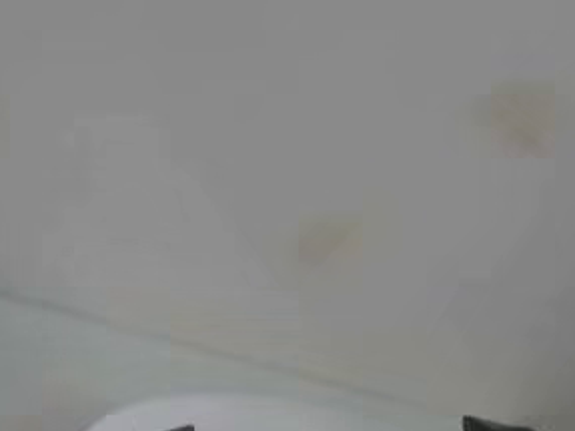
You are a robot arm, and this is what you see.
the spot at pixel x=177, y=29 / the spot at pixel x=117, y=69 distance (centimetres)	6.8
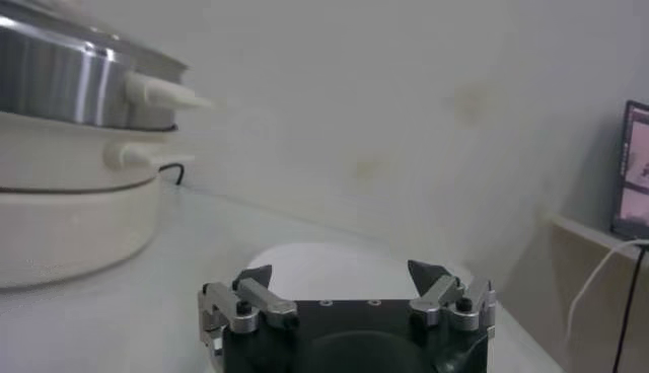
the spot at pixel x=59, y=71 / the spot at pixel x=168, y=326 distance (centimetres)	21.9
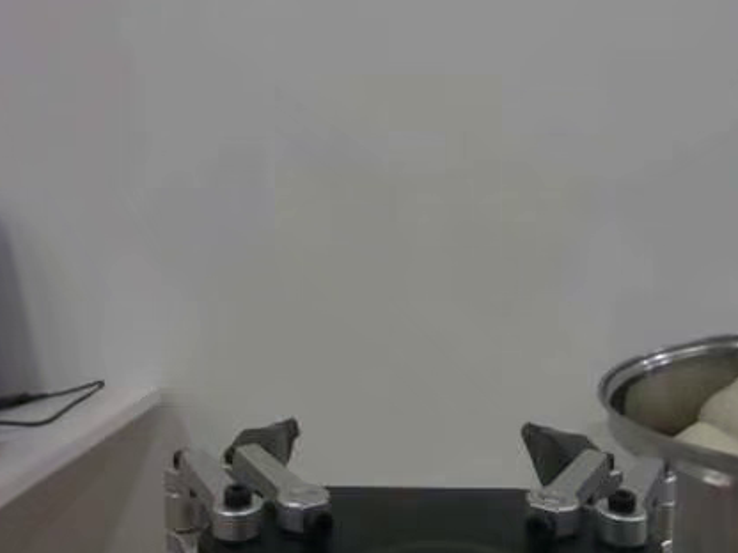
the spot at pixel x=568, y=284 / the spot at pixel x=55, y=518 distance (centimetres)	68.7
